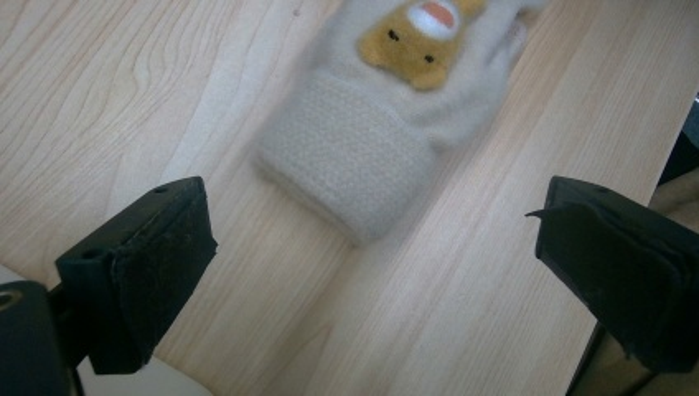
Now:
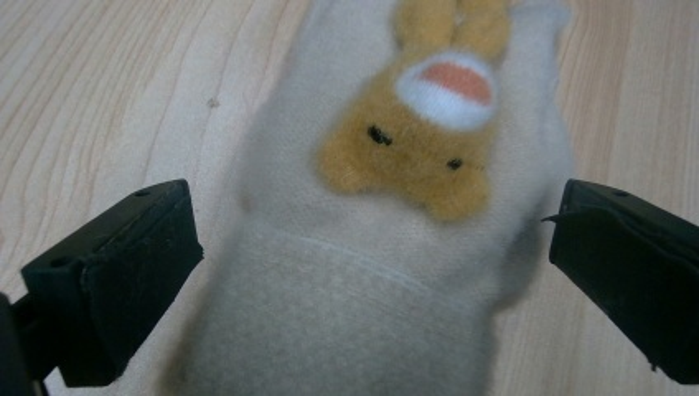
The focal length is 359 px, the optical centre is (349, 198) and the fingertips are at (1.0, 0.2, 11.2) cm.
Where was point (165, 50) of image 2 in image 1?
out of view
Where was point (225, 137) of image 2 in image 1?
[300, 35]
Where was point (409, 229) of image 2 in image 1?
[399, 90]
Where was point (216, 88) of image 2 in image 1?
[300, 3]
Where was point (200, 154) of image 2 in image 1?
[284, 42]
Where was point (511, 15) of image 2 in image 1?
out of view
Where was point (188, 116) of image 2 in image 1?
[280, 17]
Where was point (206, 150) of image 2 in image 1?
[288, 41]
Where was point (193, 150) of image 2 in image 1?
[280, 40]
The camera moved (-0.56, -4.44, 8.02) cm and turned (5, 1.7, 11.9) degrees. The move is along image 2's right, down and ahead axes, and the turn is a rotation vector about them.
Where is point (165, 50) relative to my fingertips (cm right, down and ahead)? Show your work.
Match in image 1: out of view, so can't triangulate
Depth ≈ 13.7 cm
Right of the camera = (x - centre x) × depth / focal length = (165 - 349) × 13.7 / 359 = -7.0 cm
Down from the camera = (y - centre y) × depth / focal length = (50 - 198) × 13.7 / 359 = -5.6 cm
From the fingertips = (right, down, depth) - fingertips = (-7.0, -5.6, 13.7) - (1.0, 0.2, 11.2) = (-8.0, -5.8, 2.5) cm
Between the fingers? no
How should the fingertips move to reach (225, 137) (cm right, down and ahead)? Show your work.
Match in image 1: (300, 35)
Lens distortion: small
Without the rotation = (300, 35) rotated by (-5, -1.7, -11.9) degrees = (262, 85)
Parallax in y = 85 - 137 = -52 px
Pixels from centre = 85 - 198 = -113 px
Depth = (focal length × move down - pixels from centre × move ahead) / parallax = (359 × (-4.44) - (-113) × 8.02) / (-52) = (-1593.96 - (-906.26)) / (-52) = -687.7 / (-52) = 13.2 cm
Right of the camera = (x - centre x) × depth / focal length = (225 - 349) × 13.2 / 359 = -4.6 cm
Down from the camera = (y - centre y) × depth / focal length = (137 - 198) × 13.2 / 359 = -2.2 cm
From the fingertips = (right, down, depth) - fingertips = (-4.6, -2.2, 13.2) - (1.0, 0.2, 11.2) = (-5.6, -2.4, 2.0) cm
Between the fingers? no
